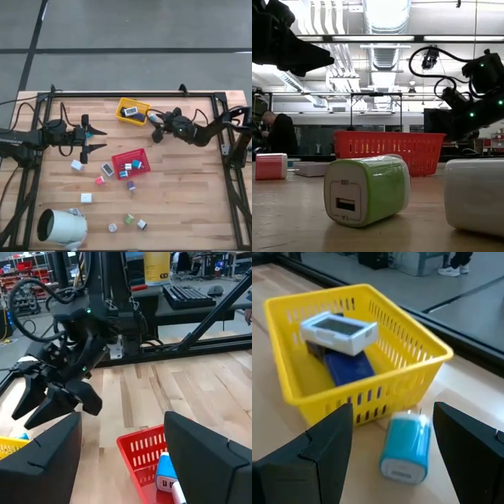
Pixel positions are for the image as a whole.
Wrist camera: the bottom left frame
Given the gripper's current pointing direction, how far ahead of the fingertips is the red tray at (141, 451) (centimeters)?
16.0
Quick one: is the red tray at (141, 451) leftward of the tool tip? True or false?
False.
